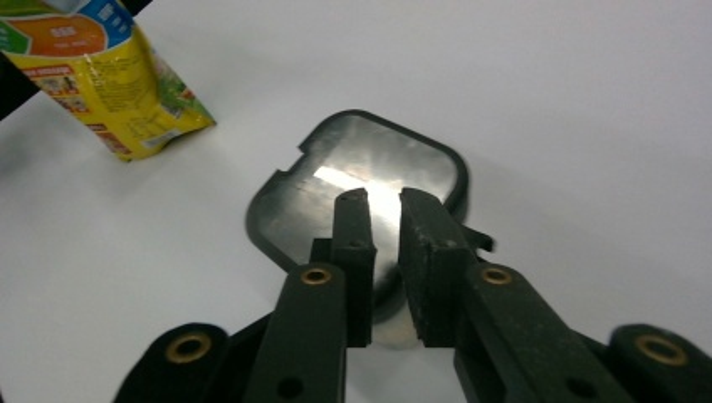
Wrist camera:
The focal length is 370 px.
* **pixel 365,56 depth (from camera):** 316 millimeters
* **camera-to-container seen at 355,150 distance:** 154 millimeters
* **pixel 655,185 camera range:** 191 millimeters
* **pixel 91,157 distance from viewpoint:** 357 millimeters
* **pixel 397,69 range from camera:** 296 millimeters
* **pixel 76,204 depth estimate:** 328 millimeters
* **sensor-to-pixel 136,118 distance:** 283 millimeters
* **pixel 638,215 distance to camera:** 186 millimeters
